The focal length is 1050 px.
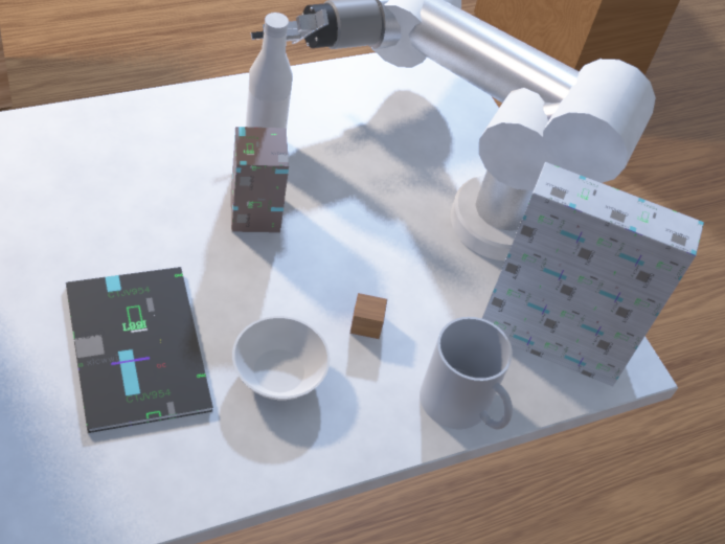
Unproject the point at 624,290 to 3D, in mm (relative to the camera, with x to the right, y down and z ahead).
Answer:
(305, 21, 1223)

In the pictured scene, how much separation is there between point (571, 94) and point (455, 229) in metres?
0.282

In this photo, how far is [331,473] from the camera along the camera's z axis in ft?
4.018

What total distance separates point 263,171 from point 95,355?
0.310 m

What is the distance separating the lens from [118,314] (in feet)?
4.278

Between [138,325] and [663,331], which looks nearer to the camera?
[138,325]

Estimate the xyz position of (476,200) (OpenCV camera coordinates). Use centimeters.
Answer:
(16.1, -10.1, 147.4)

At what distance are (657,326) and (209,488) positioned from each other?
155.7cm

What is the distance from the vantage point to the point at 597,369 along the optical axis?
1.345m

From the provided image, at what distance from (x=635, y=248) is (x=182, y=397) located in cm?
55.3

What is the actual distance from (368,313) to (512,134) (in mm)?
287

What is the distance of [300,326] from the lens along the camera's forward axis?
4.285 feet

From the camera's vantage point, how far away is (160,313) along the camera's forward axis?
1.314m

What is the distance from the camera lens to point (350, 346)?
1.338m

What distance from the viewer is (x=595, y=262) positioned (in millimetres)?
1207

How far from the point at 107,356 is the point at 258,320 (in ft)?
0.617

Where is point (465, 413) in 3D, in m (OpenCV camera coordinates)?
(0.123, 0.170, 1.256)

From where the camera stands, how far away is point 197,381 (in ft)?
4.140

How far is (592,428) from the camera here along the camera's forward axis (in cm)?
227.7
